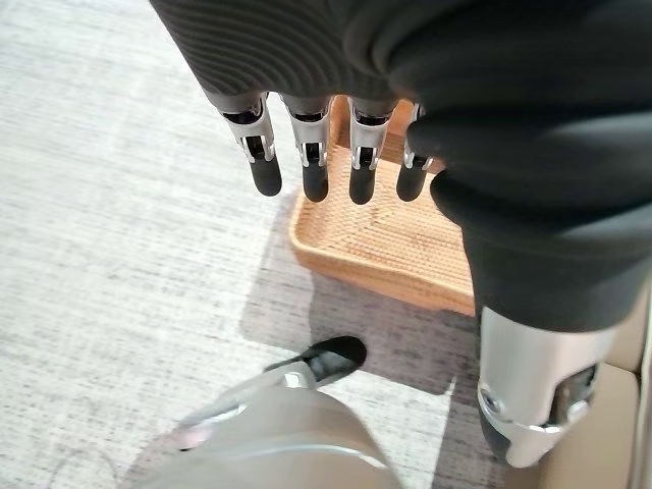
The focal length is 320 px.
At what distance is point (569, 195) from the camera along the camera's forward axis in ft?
0.15

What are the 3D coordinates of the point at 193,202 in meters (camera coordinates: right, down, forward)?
(-0.278, -0.120, 0.627)

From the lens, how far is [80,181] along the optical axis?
630mm

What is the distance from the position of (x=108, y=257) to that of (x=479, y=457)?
755 mm

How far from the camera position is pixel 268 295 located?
0.59m

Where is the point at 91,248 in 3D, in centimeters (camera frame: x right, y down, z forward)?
(-45.8, -2.8, 60.0)

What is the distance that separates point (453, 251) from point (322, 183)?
1.203ft

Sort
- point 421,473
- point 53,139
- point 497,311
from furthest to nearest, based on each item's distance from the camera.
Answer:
point 53,139 → point 421,473 → point 497,311

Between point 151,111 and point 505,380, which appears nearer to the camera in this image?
point 505,380

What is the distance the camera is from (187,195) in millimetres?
630

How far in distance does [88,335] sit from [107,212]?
0.769 feet

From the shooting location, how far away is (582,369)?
65 millimetres

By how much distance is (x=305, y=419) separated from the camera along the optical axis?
231 millimetres

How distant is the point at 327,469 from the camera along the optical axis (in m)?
0.16

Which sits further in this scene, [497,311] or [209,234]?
[209,234]

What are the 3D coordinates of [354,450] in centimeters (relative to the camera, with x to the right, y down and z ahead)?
(1.2, 10.8, 18.2)

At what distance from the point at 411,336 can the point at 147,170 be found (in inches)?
24.13

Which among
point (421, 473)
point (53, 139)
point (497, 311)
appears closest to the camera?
point (497, 311)

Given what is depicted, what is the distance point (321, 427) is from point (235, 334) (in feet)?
1.29

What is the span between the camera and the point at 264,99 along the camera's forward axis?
117mm

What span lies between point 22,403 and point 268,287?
1.494 ft

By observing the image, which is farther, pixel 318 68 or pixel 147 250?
pixel 147 250

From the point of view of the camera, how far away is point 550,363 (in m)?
0.07
